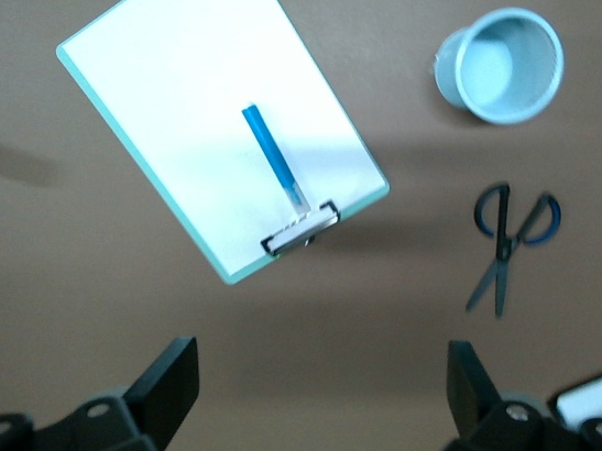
[INFO] the cup distance (gripper tips) (millimetres): 366
[INFO] lateral correction for the blue marker near (270, 150): left
[INFO] left-right and up-down from the gripper axis to the white clipboard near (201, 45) (millimetres): left: 143 / up: 182
[INFO] vertical error from the tool axis to the blue marker near (270, 150), wrist view (millimetres): up: 75
[INFO] approach-axis distance from the fingertips to the white clipboard (millimetres): 293
